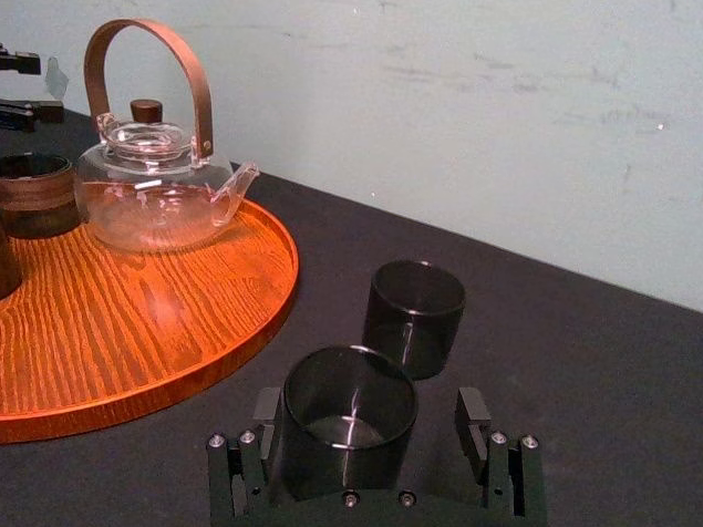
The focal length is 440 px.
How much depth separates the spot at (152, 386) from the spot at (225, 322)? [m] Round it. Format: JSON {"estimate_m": 0.08}
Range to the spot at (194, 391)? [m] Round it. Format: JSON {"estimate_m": 0.27}
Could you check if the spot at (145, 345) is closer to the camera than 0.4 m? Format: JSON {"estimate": true}
